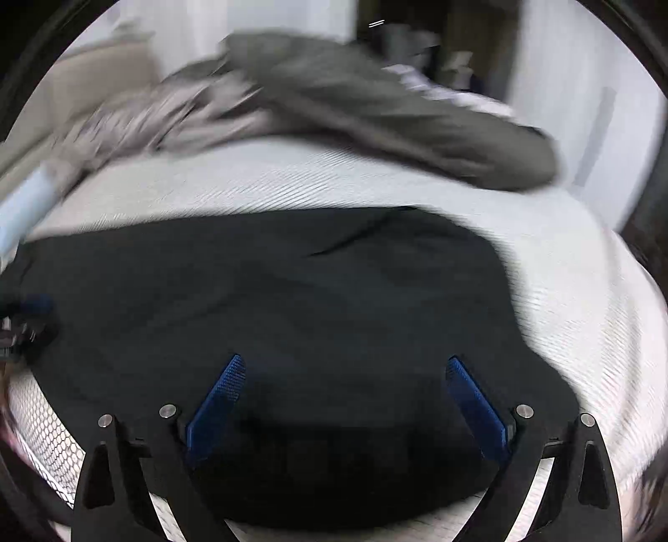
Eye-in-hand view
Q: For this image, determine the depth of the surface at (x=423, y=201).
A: around 14.0 inches
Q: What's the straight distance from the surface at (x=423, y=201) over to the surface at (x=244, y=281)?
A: around 11.1 inches
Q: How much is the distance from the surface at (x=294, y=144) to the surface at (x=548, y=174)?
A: around 24.6 inches
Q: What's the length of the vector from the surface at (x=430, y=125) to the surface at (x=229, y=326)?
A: around 18.5 inches
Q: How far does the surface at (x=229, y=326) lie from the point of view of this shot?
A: around 6.9 inches
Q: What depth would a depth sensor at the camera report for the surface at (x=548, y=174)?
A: around 16.8 inches
